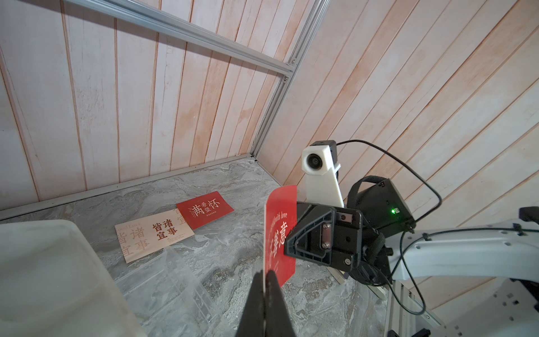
Q1. What distance separates the red postcard at (205, 208) from the camera (centimetres)?
A1. 53.7

Q2. What's the span of the red postcard at (205, 208) along its longest direction (centimetres)?
A2. 12.6

Q3. Compared to 15cm, is the red postcard at (205, 208) wider? Reply YES or NO.
A3. NO

